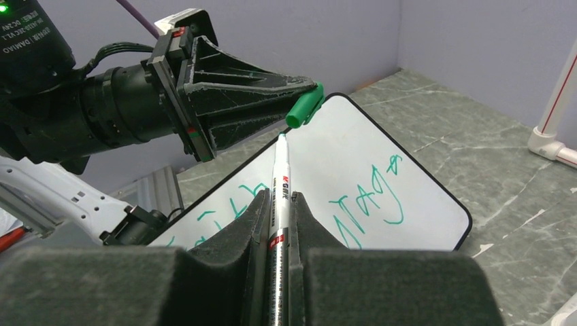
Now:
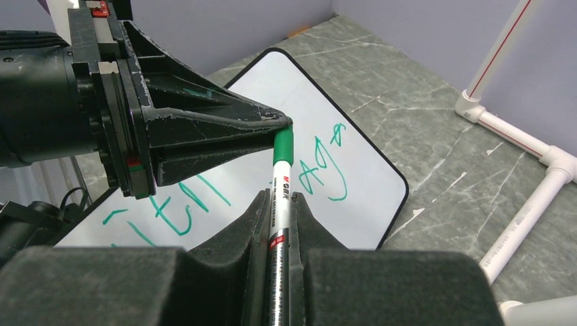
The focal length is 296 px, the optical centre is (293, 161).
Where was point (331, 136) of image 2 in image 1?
[387, 166]
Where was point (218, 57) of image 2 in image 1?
hidden
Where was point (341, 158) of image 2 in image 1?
[397, 186]
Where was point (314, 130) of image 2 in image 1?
[371, 160]
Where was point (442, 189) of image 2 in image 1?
[515, 226]
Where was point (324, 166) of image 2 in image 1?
[381, 191]
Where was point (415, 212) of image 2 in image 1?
[482, 247]
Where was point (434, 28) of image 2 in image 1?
[497, 71]
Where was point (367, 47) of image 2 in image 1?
[431, 95]
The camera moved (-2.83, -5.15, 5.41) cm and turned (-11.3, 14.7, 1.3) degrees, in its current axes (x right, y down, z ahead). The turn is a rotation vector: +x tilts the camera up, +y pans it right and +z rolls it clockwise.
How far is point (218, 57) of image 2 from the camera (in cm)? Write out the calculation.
In image 1: hidden, so can't triangulate
Depth ≈ 69.0 cm
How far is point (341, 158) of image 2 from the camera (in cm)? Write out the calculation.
In image 1: (397, 186)
Lens distortion: small
With the camera's turn undone = (397, 186) rotated by (11.3, -14.7, -1.3) degrees = (317, 126)
Shift in y = 126 - 158 = -32 px
Pixels from centre = 126 - 161 = -35 px
Depth = (focal length · move down - pixels from centre · move ahead) / shift = (296 · (-5.15) - (-35) · 5.41) / (-32) = (-1524.4 - (-189.35)) / (-32) = -1335.05 / (-32) = 41.7 cm
